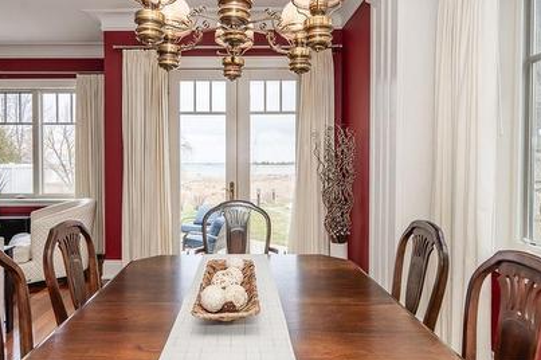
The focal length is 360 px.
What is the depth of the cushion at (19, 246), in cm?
342.8
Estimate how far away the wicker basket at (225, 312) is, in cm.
115.0
